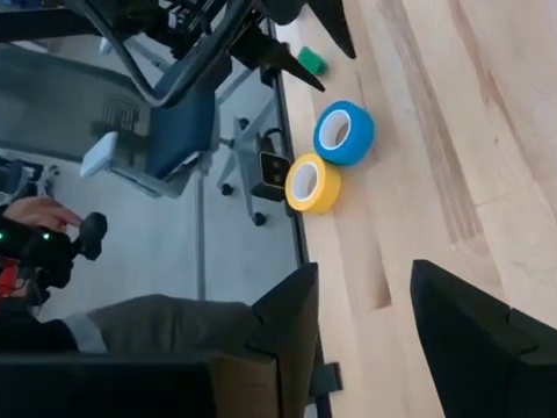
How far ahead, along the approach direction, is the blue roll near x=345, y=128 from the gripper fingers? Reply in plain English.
Still 294 mm.
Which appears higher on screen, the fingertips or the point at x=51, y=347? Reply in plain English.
In the picture, the fingertips appear higher than the point at x=51, y=347.
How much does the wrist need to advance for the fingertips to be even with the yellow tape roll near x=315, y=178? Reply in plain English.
291 mm in the pointing direction.
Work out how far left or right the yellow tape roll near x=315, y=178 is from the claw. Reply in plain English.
Estimate: 24 mm to the left.
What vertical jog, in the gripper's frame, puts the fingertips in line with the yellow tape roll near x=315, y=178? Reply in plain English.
Move 52 mm down.
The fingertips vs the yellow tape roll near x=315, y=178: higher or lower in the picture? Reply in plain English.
In the picture, the fingertips appear lower than the yellow tape roll near x=315, y=178.
